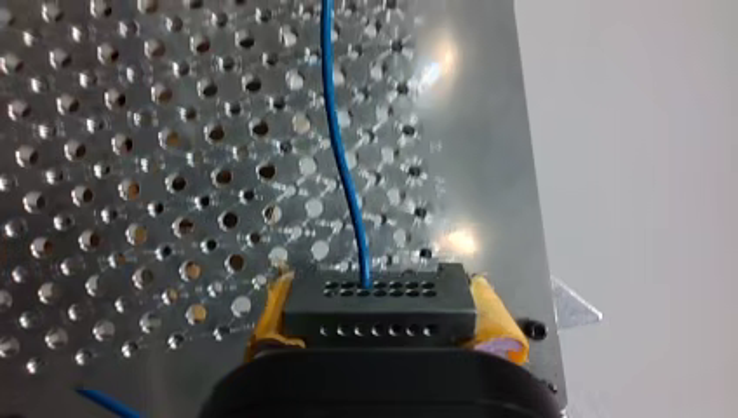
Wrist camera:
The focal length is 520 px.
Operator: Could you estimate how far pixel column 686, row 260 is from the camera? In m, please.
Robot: 0.290 m, roughly.
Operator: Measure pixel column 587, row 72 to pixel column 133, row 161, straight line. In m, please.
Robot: About 0.231 m apart.
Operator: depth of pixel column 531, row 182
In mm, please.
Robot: 263 mm or so.
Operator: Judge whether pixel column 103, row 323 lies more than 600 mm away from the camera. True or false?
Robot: false
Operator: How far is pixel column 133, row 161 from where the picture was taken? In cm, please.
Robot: 23.6 cm.
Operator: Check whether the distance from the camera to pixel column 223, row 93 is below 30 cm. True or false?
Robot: true
